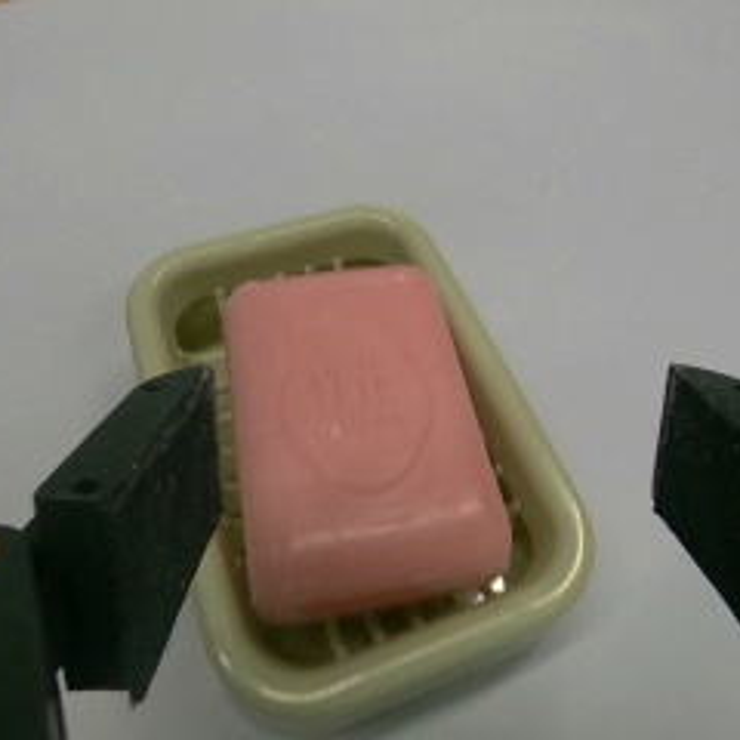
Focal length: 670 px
(1) What gripper opening do I need for the soap?
Solution: 5 cm.
(2) how far away is the soap from the camera in this shot
Solution: 14 cm.
(3) Next, the distance between the soap seen at (362,442) and the dish seen at (553,510).
Solution: 5 cm.
